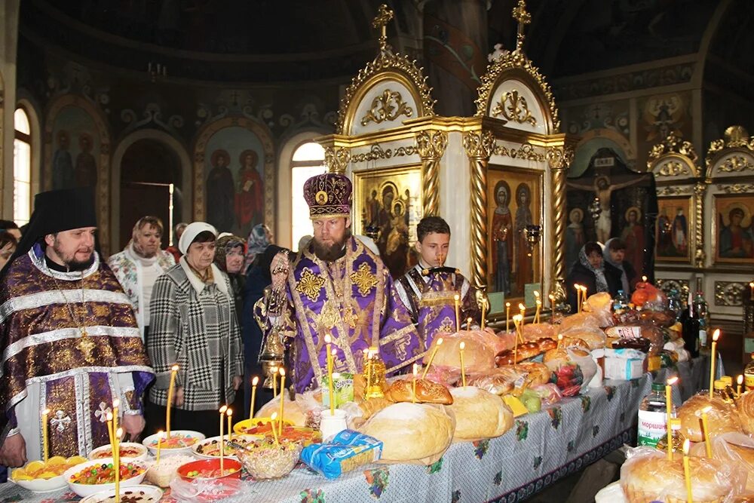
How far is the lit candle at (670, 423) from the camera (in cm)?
182.6
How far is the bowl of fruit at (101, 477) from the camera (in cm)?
190.0
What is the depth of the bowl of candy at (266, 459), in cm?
196.1
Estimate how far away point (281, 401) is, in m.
2.141
